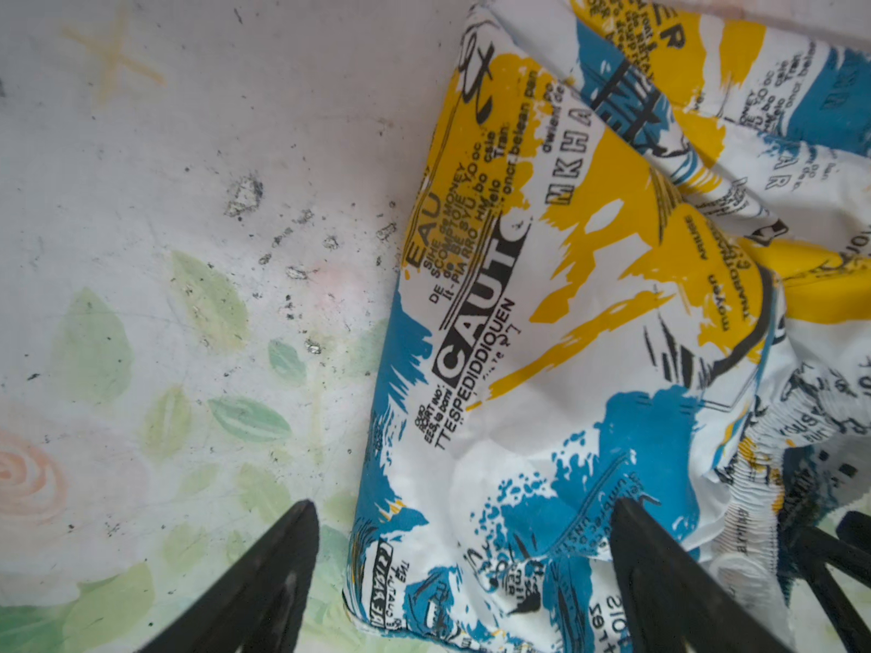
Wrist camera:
What distance is the cloth @ (x=580, y=283) from the robot's fingertips? (in centimeters)
Answer: Roughly 7.6 centimeters
